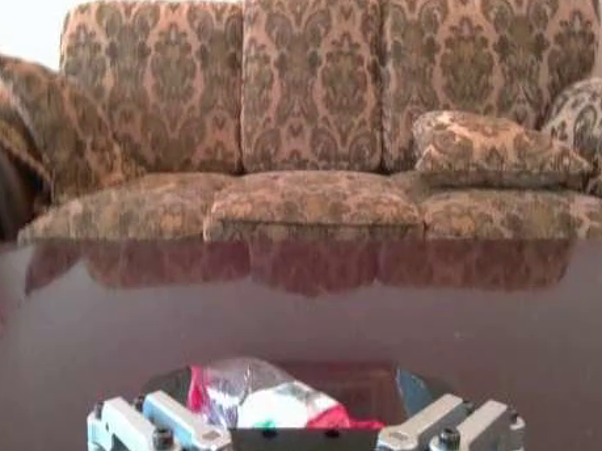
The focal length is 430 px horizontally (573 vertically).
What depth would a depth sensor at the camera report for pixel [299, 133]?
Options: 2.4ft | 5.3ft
5.3ft
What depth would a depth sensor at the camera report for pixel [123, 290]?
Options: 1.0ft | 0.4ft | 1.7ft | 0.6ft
1.7ft
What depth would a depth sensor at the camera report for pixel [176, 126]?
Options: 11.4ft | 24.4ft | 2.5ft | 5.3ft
5.3ft
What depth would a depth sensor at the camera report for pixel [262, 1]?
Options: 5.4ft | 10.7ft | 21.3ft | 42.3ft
5.4ft
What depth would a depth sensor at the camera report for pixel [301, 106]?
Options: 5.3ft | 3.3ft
5.3ft
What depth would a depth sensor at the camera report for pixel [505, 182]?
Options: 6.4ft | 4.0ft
4.0ft
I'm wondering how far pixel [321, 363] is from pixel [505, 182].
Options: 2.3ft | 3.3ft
3.3ft
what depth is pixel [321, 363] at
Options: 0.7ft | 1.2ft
1.2ft
